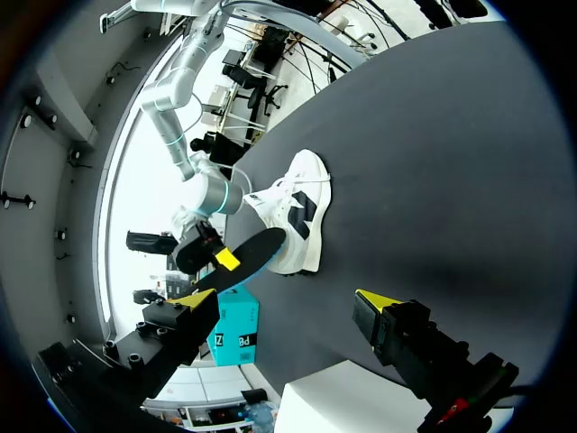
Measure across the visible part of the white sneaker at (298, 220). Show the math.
Actual span ≈ 21.6 cm
Endpoints: (283, 177), (316, 270)
Span in the image = sqrt((316 - 283)^2 + (270 - 177)^2) = 99 px
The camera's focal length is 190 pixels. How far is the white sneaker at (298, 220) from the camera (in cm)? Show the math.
Distance = focal length * actual span / span in the image = 190 * 21.6 / 99 = 41.5 cm
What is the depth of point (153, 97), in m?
0.398
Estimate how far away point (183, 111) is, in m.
2.905
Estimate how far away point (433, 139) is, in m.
0.211
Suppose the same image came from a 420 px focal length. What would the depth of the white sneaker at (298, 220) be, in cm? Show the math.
Distance = focal length * actual span / span in the image = 420 * 21.6 / 99 = 91.6 cm
